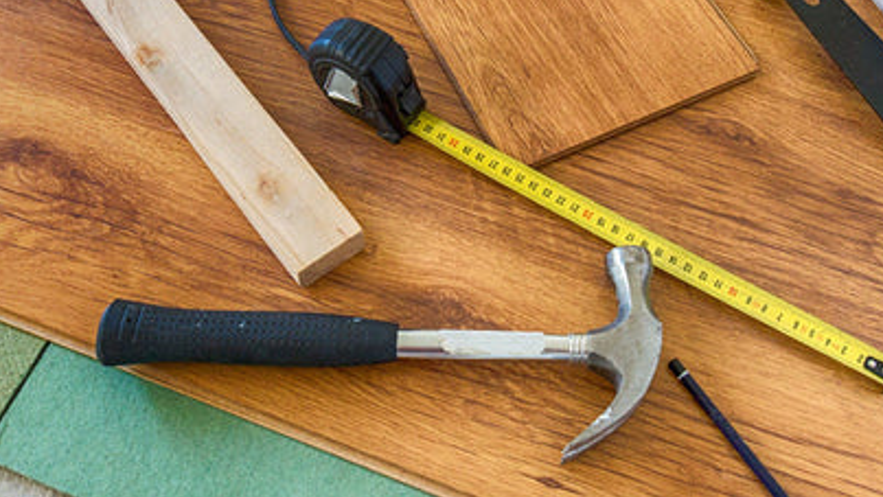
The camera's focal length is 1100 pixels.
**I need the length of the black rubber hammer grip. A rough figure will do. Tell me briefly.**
End to end, the black rubber hammer grip spans about 16 cm.

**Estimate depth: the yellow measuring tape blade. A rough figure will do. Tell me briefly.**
In this image, the depth of the yellow measuring tape blade is roughly 64 cm.

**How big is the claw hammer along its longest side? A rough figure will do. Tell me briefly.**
The object referred to as the claw hammer is roughly 31 cm long.

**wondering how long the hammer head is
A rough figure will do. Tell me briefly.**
In real life, the hammer head is about 11 cm long.

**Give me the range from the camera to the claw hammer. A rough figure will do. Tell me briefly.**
Looking through the camera, the claw hammer is about 60 cm away.

